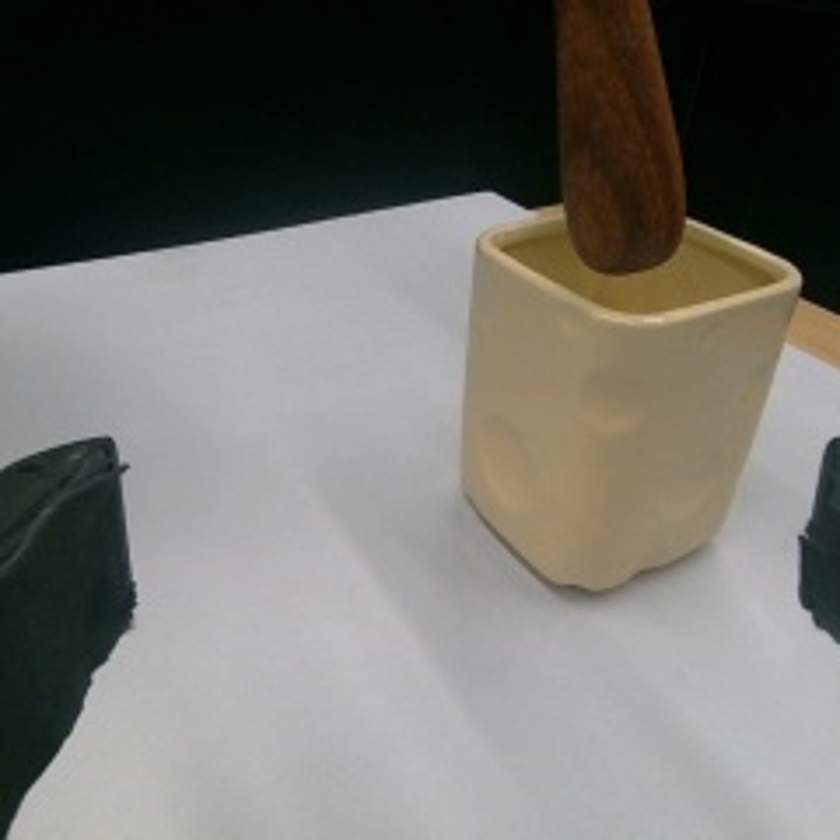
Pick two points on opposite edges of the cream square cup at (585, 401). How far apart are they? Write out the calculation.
True size ≈ 9.6 cm
Edges: (467, 392), (760, 415)
Apparent size = √((760 − 467)² + (415 − 392)²) = 294 px
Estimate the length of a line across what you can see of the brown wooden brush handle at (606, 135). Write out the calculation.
True size ≈ 2.7 cm
Edges: (562, 138), (674, 132)
Apparent size = √((674 − 562)² + (138 − 132)²) = 112 px
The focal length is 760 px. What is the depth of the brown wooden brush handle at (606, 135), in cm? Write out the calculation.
Distance from the camera = focal length × true size ÷ apparent size = 760 × 2.7 ÷ 112 = 18.3 cm
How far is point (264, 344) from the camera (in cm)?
41.5
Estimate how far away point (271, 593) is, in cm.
26.8
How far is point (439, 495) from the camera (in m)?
0.313
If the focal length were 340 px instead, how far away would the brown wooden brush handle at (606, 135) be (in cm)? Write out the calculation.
Distance from the camera = focal length × true size ÷ apparent size = 340 × 2.7 ÷ 112 = 8.2 cm
